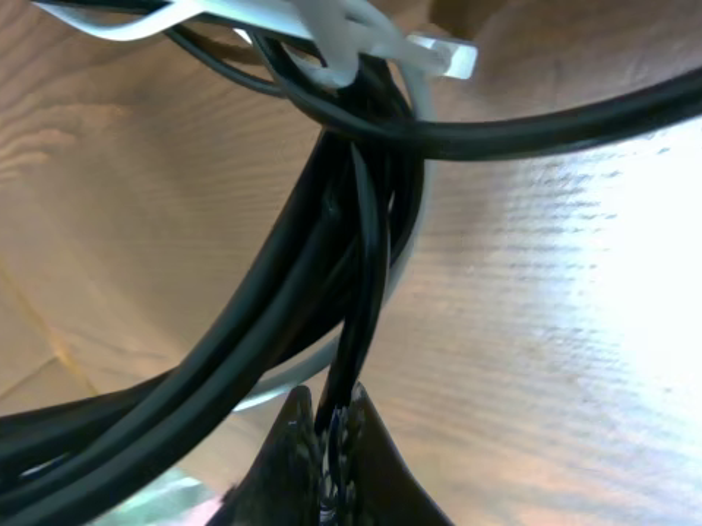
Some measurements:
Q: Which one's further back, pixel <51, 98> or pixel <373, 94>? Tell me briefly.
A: Pixel <51, 98> is further away.
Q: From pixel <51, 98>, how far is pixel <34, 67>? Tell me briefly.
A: Close to 1.7 centimeters.
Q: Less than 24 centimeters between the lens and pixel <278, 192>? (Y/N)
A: Y.
